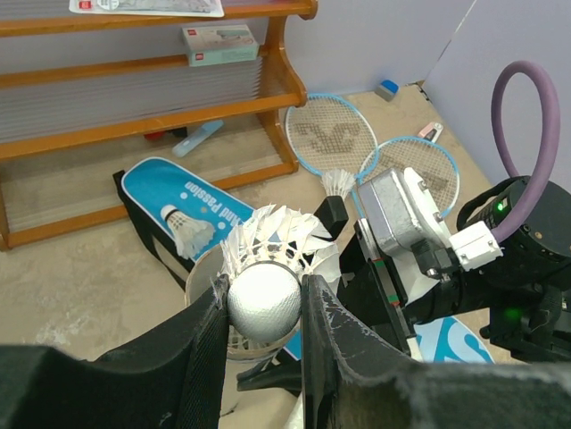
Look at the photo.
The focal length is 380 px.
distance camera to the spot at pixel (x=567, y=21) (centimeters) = 69
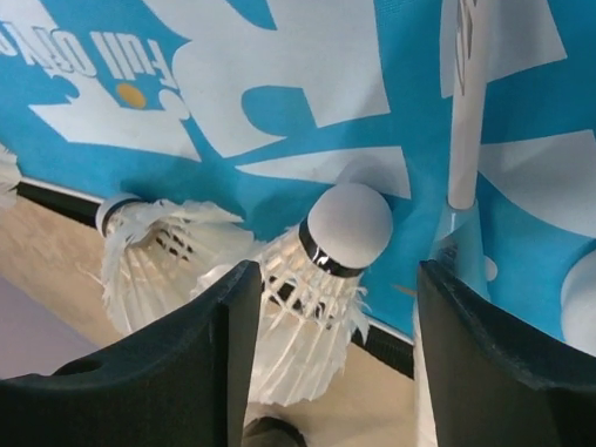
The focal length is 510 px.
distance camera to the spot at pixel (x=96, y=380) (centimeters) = 7
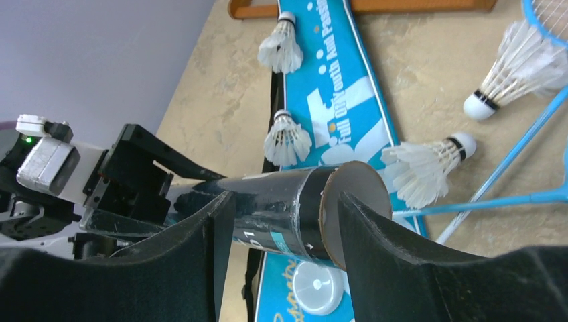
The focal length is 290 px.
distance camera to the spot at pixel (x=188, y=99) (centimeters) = 70
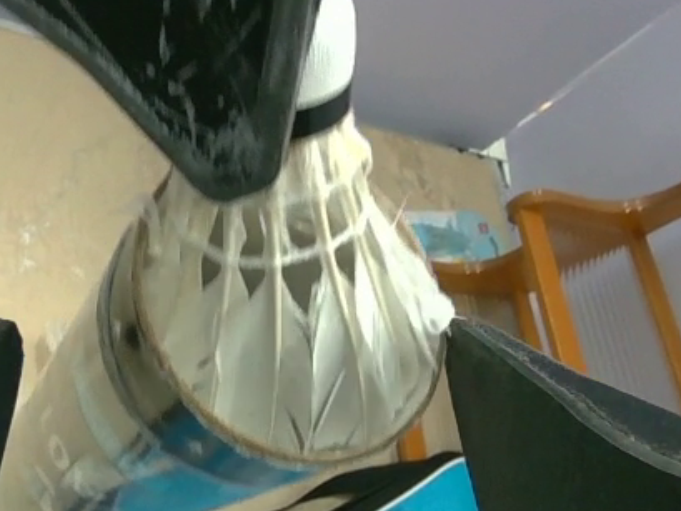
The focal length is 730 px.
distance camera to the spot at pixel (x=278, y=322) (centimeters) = 12
